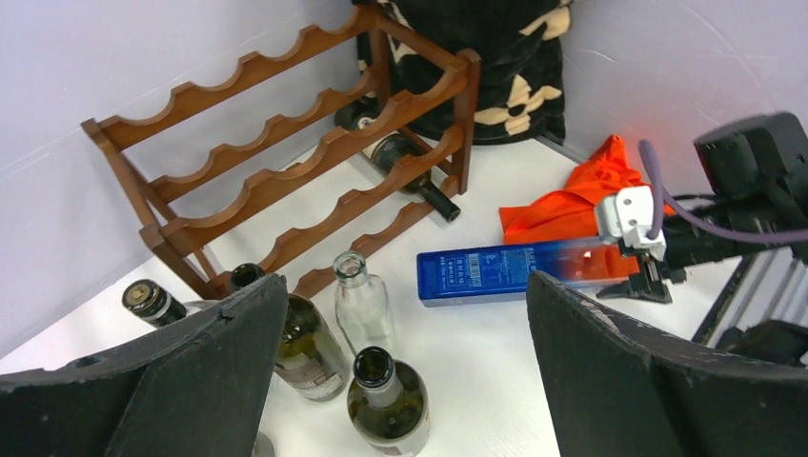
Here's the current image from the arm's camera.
The straight-line distance between the gripper tips and the wine rack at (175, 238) is 0.338 m.
The horizontal offset in the image from the tool tip to the wine bottle at (388, 400) is 0.015 m left.
The approach-axis offset between the TCP and the wine bottle at (388, 400) is 0.021 m.
